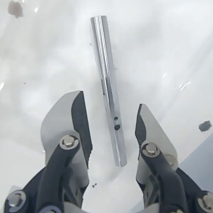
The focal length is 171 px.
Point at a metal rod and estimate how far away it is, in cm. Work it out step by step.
Pixel: (107, 86)
Edges: (97, 16), (121, 166)
Size in pixels = sqrt((121 - 97)**2 + (166 - 16)**2) = 152 px
Actual size ~ 16.7 cm
Distance from the camera = focal length * actual size / size in pixels = 171 * 16.7 / 152 = 18.8 cm
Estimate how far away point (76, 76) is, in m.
0.170
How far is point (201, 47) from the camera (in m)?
0.176
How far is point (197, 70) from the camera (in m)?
0.184
